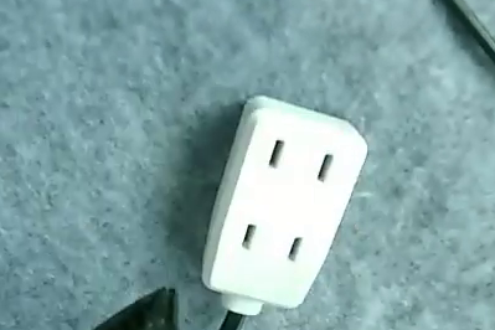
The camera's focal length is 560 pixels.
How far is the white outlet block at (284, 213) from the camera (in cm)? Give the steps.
Actual size ≈ 3.1 cm
Opposite edges: (219, 193), (337, 230)
Size in pixels = sqrt((337 - 219)^2 + (230 - 193)^2) = 124 px
Depth = focal length * actual size / size in pixels = 560 * 3.1 / 124 = 14.0 cm
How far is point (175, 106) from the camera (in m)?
0.144
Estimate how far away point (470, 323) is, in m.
0.174
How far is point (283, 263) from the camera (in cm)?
14.1
